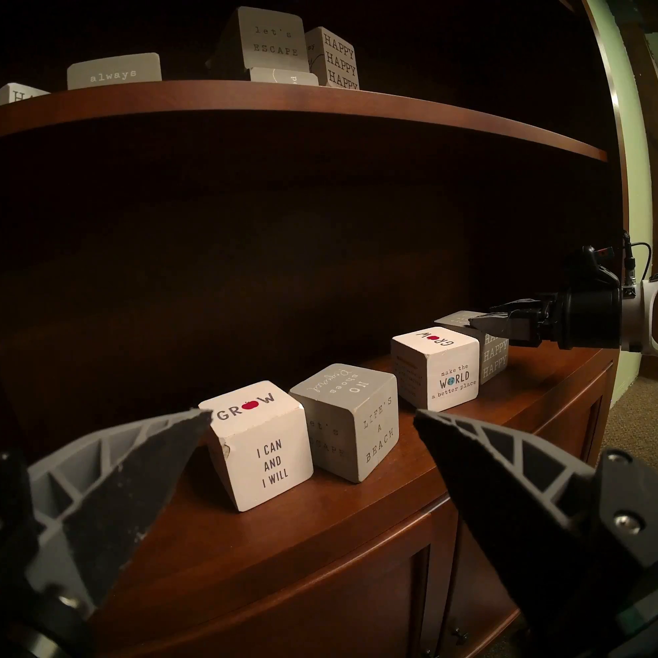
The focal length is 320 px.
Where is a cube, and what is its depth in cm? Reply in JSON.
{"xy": [348, 403], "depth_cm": 26.8}
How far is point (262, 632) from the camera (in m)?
0.215
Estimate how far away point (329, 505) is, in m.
0.254
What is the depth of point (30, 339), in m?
0.353
